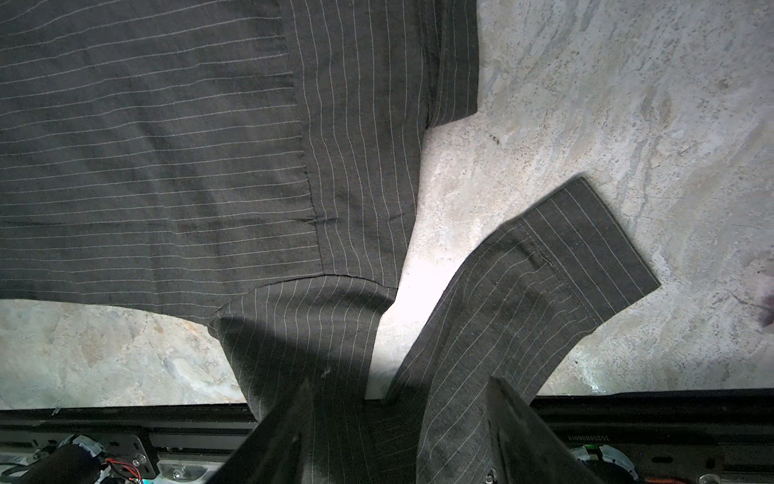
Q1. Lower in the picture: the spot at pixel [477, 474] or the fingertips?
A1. the spot at pixel [477, 474]

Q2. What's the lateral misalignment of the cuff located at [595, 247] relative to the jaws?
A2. 0.152 meters to the right

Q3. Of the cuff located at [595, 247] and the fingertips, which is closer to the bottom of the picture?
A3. the fingertips

